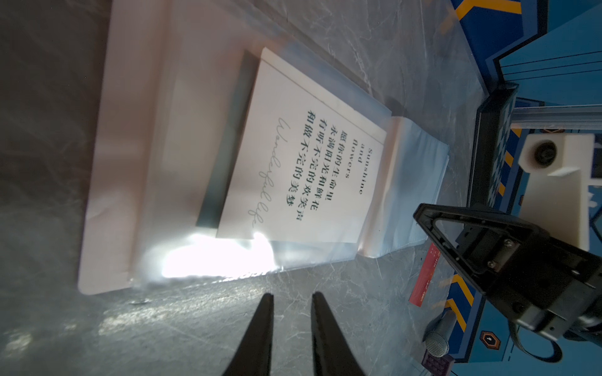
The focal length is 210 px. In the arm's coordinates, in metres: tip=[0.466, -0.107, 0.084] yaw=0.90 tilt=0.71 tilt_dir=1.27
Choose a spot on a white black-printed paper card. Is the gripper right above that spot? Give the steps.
White black-printed paper card: pixel (308, 161)
Going straight down, the gripper lands at: (243, 253)
Gap right in the image ≈ 0.047 m
Gap up in the image ≈ 0.053 m
Image right, in the arm's axes = (cos(yaw), sin(yaw)) = (cos(0.90), sin(0.90)) = (0.622, 0.783)
Image up, in the arm's axes = (-sin(yaw), cos(yaw)) = (-0.783, 0.622)
Move = gap right × image right + gap up × image up = 0.047 × (0.622, 0.783) + 0.053 × (-0.783, 0.622) = (-0.012, 0.070) m
Goal = tip + move = (0.466, -0.107) + (-0.012, 0.070) = (0.454, -0.037) m
Length of the move = √((-0.012)² + 0.070²) = 0.071 m
Lined up (within 0.02 m)? 0.071 ≥ 0.02, so no
